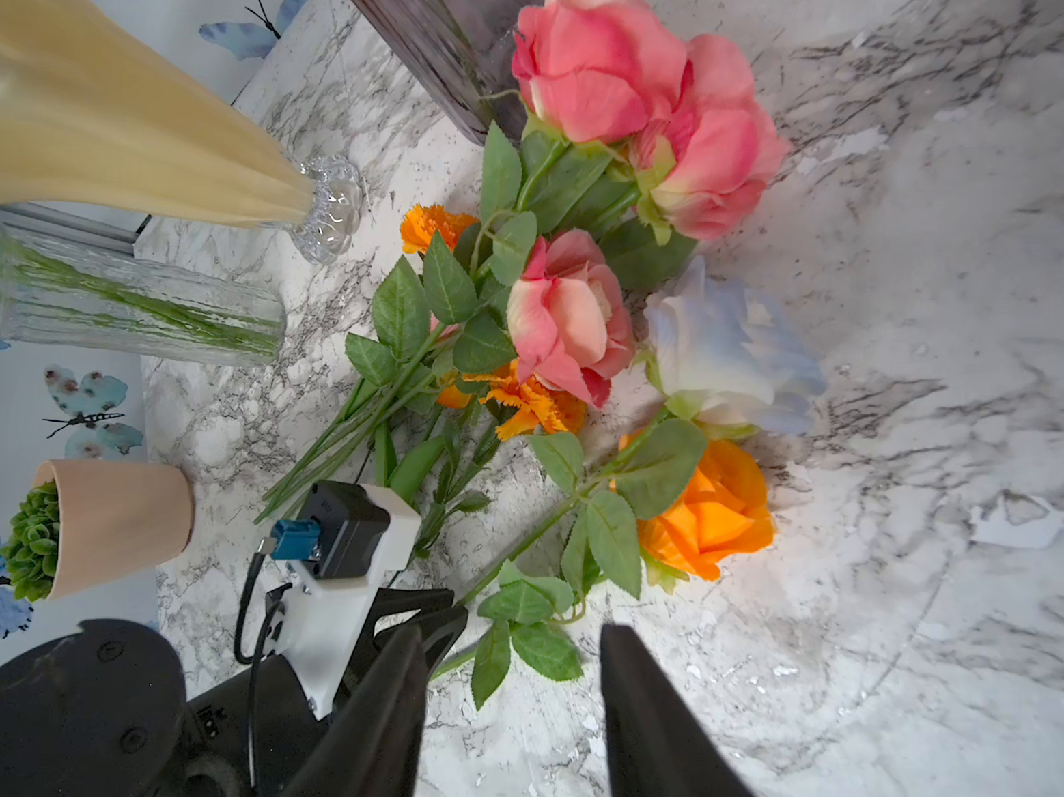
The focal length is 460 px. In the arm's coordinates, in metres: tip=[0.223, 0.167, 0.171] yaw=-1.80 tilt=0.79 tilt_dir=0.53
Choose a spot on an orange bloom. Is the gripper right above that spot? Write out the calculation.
Orange bloom: at (718, 520)
Where the gripper would land: (668, 544)
Gap right in the image ≈ 0.020 m
Gap up in the image ≈ 0.012 m
Image right, in the arm's axes = (cos(yaw), sin(yaw)) = (cos(-1.80), sin(-1.80)) = (-0.227, -0.974)
Image up, in the arm's axes = (-sin(yaw), cos(yaw)) = (0.974, -0.227)
Move = gap right · image right + gap up · image up = 0.020 · (-0.227, -0.974) + 0.012 · (0.974, -0.227) = (0.007, -0.022) m
Target = tip + move = (0.223, 0.167) + (0.007, -0.022) = (0.230, 0.145) m
Length of the move = √(0.007² + (-0.022)²) = 0.023 m
Lined up (within 0.02 m)? 0.023 ≥ 0.02, so no
